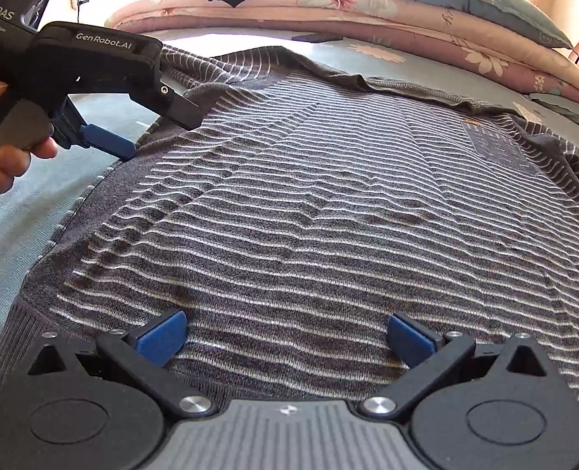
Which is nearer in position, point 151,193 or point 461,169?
point 151,193

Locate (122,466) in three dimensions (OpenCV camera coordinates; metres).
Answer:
(-0.027, 0.037, 0.035)

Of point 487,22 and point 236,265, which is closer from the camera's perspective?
point 236,265

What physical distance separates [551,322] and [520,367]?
13.1cm

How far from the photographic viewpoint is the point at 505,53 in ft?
2.203

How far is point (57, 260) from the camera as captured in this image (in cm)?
15.6

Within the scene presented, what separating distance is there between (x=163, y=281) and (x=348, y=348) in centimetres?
10.3

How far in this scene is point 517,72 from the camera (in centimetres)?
67.6

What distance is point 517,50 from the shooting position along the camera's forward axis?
0.639 meters

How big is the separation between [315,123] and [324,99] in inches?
3.05

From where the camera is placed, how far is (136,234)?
0.597 feet

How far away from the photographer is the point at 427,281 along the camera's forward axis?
6.57 inches

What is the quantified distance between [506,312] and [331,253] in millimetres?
117

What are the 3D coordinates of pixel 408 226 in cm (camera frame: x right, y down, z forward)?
(8.0, -0.6, 19.9)

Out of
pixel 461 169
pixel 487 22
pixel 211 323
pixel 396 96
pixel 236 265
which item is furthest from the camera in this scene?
pixel 487 22

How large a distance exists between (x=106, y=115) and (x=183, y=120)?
227 millimetres

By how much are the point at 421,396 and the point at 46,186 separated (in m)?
0.319

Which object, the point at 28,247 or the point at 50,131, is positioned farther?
the point at 28,247

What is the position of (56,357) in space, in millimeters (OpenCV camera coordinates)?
(-67, 35, 67)

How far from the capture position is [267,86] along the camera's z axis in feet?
1.259

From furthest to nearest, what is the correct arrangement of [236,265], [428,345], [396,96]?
[396,96], [236,265], [428,345]

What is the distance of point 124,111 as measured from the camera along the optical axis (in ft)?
1.076

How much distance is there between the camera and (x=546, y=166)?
0.294m
